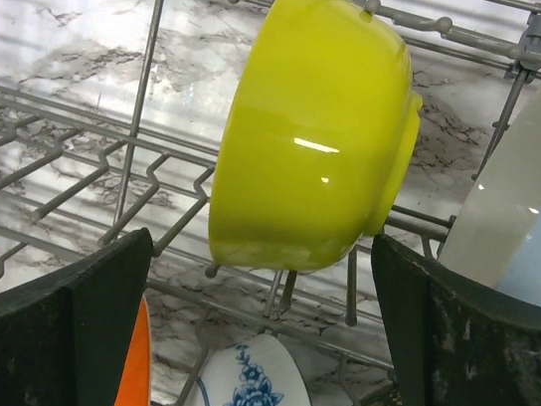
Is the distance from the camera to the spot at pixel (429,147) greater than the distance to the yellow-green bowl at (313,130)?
yes
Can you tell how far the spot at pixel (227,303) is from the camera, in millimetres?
The camera is 289 millimetres from the spot at pixel (227,303).
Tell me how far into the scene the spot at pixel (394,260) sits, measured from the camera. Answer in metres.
That's 0.121 metres.
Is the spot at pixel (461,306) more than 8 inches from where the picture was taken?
no
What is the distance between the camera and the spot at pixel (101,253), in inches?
Roughly 4.8 inches.
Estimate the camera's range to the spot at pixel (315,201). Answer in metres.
Looks like 0.116 metres.
